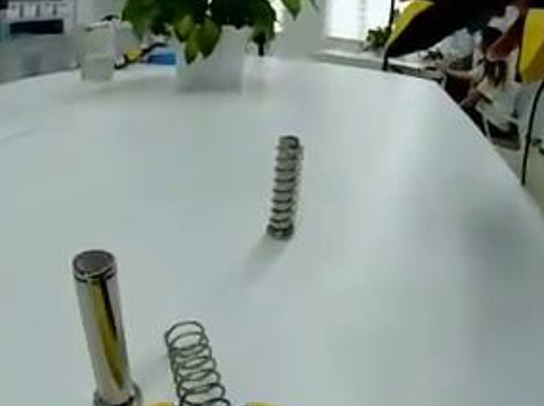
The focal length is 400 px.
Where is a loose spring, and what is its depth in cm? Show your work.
Location: (199, 391)
Edges: (175, 394), (222, 383)
Size in the image = √((222 − 175)² + (394 − 383)²) = 48 px
Real size ≈ 1.7 cm
Depth = focal length × real size / size in the image = 400 × 1.7 / 48 = 14.2 cm
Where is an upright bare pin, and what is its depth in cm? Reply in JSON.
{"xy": [102, 330], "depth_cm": 10.4}
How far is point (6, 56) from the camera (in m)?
2.735
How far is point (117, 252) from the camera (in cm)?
21.4
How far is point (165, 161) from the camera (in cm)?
35.7
